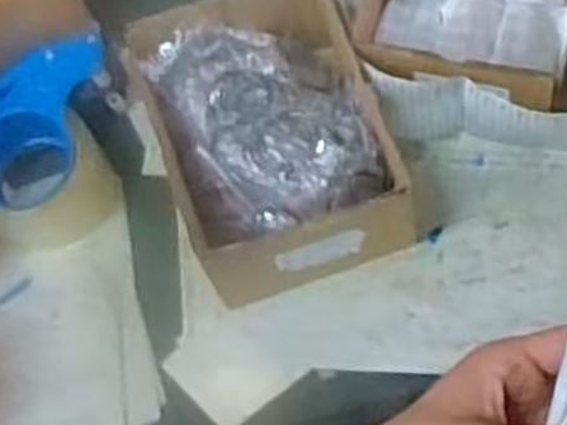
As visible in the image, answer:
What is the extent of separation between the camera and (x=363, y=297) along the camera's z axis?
71.2 cm

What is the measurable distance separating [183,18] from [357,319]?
0.812 ft

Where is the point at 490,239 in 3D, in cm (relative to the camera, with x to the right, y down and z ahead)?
(15.2, 1.9, 72.0)

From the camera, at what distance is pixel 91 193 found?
781 mm

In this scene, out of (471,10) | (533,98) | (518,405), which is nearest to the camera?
(518,405)

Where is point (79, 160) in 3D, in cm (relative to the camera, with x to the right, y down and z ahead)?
(-14.8, -3.7, 77.4)

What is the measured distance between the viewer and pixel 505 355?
16.24 inches

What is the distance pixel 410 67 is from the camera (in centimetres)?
69.8

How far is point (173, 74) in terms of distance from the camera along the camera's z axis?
743 millimetres

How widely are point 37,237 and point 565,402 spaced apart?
51.6 centimetres

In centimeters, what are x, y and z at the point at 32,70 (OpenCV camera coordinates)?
(-18.0, -10.2, 77.5)

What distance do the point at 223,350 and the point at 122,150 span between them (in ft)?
0.59

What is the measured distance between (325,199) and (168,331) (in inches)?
5.84

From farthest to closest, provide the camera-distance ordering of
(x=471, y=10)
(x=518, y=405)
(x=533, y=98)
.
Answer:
(x=471, y=10) > (x=533, y=98) > (x=518, y=405)

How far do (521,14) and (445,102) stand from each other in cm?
10.1

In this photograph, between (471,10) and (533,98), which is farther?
(471,10)

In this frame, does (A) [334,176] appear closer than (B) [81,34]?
Yes

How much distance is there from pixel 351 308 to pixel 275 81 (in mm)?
173

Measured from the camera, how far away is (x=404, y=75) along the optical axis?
709 millimetres

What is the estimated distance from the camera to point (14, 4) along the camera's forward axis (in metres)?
0.77

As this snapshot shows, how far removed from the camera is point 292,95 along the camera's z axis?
28.82 inches

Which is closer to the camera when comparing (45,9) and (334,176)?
(334,176)

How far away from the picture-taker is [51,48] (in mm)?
779
